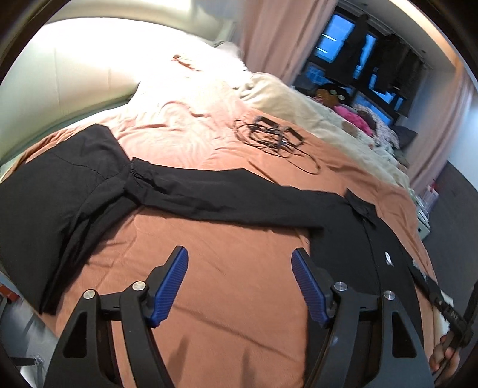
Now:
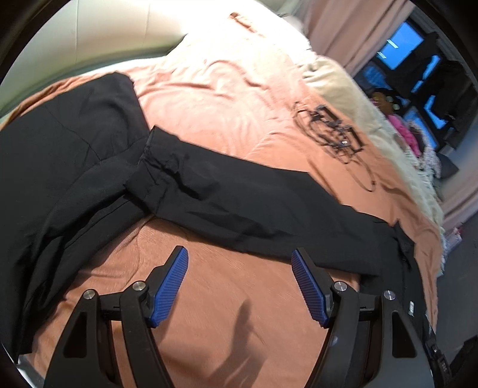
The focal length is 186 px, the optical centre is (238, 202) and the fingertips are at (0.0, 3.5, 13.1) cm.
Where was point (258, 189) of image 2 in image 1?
[206, 184]
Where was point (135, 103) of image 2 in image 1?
[116, 144]
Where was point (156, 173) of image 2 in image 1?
[139, 181]
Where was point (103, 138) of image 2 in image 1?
[104, 167]
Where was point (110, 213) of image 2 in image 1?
[116, 204]
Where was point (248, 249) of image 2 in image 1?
[202, 217]
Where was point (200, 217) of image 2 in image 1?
[169, 201]
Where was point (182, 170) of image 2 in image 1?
[155, 179]
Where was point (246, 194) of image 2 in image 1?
[196, 187]
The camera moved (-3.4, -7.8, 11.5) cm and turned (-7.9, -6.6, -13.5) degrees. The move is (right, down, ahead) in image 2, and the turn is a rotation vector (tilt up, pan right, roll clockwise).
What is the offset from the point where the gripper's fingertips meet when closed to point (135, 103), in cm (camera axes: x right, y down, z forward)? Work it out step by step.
Same point in image 1: (116, 144)
Lens distortion: too large to triangulate
Depth ~ 20.3 cm
Right of the camera ~ -14.5 cm
Down from the camera ~ -14.0 cm
Offset = (right, down, depth) - fingertips = (-14.5, -14.0, 20.3) - (0.0, 3.5, 13.1) = (-14.5, -17.5, 7.2) cm
If I closed now, would that point be between the fingertips? no
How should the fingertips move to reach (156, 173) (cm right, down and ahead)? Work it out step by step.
Same point in image 1: (139, 181)
Lens distortion: too large to triangulate
Depth ~ 16.9 cm
Right of the camera ~ -8.1 cm
Down from the camera ~ -2.9 cm
Offset = (right, down, depth) - fingertips = (-8.1, -2.9, 16.9) - (0.0, 3.5, 13.1) = (-8.1, -6.4, 3.8) cm
If I closed now, would that point be between the fingertips? no
